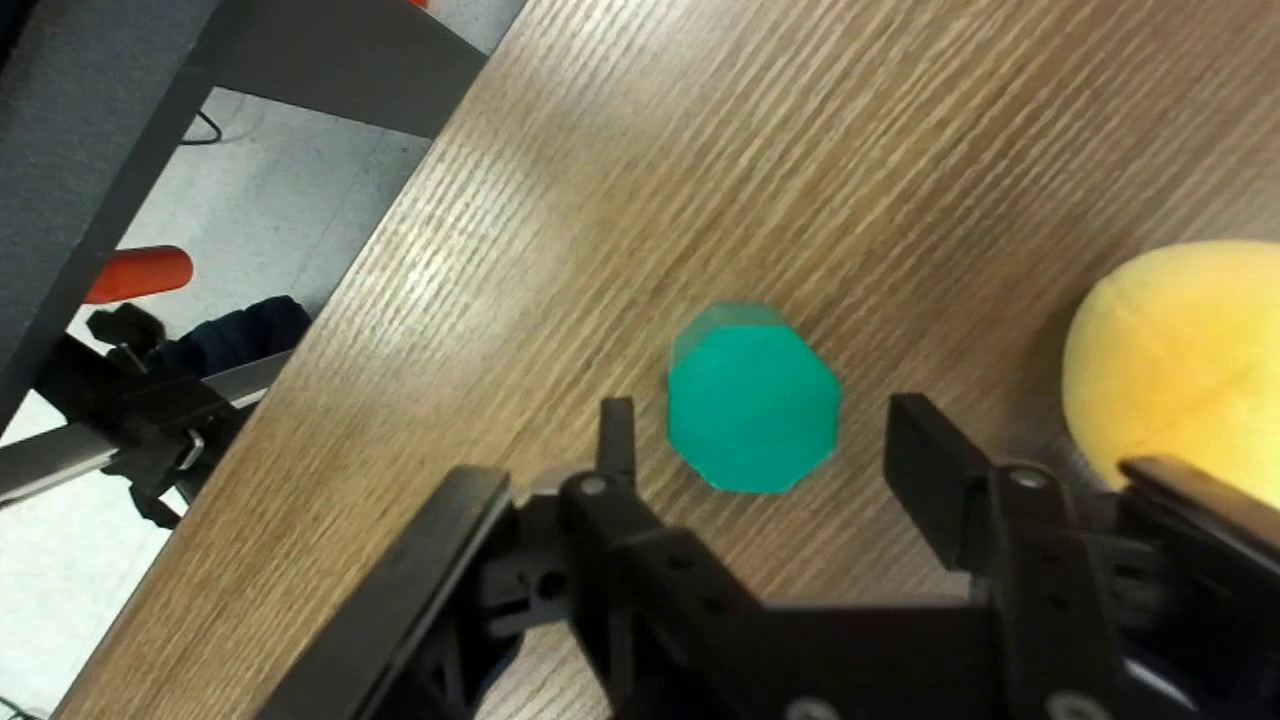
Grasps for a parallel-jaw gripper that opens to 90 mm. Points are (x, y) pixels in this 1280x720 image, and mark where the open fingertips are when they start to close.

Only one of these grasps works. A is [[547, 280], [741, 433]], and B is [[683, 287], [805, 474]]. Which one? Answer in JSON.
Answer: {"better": "B", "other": "finger_hits_object"}

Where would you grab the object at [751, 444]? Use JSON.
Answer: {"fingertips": [[626, 411], [862, 349]]}

